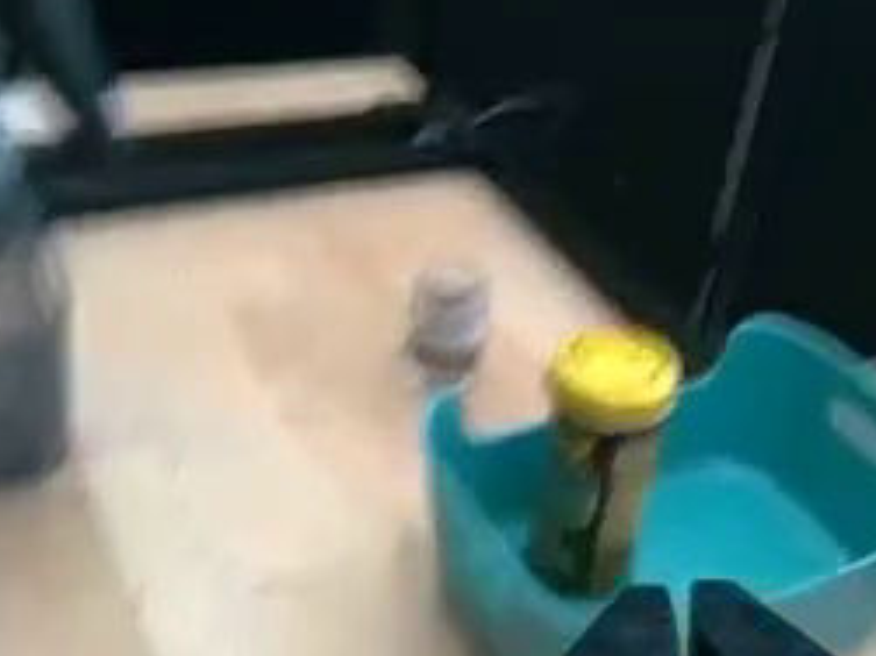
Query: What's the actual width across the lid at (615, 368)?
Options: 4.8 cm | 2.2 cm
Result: 4.8 cm
